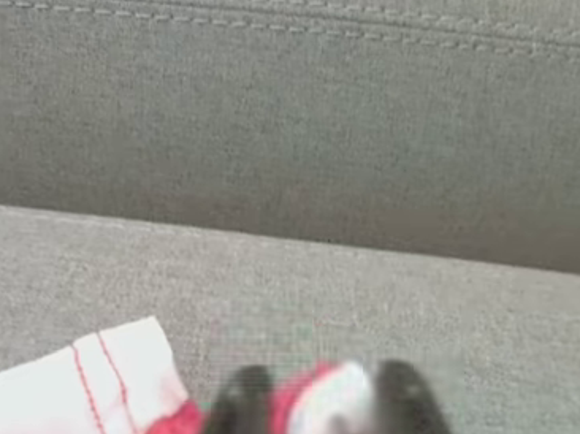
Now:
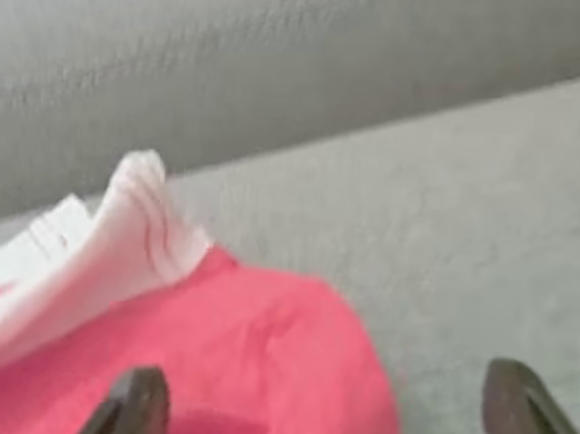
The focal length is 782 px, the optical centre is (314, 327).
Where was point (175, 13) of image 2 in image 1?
out of view
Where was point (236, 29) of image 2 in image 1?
[393, 28]
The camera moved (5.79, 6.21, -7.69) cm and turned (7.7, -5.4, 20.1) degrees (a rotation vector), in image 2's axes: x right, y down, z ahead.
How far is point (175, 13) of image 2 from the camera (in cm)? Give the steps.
In image 1: out of view, so can't triangulate
Estimated depth ~ 35.9 cm
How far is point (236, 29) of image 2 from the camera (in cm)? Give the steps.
In image 1: (393, 28)
Lens distortion: small
With the camera's turn undone = (393, 28) rotated by (-7.7, 5.4, -20.1) degrees = (375, 119)
Shift in x = 375 - 236 = 139 px
Pixels from centre = 375 - 314 = 61 px
Depth = (focal length * move right - pixels from centre * move ahead) / shift = (782 * 5.79 - 61 * (-7.69)) / 139 = (4527.78 - (-469.09)) / 139 = 4996.87 / 139 = 35.9 cm
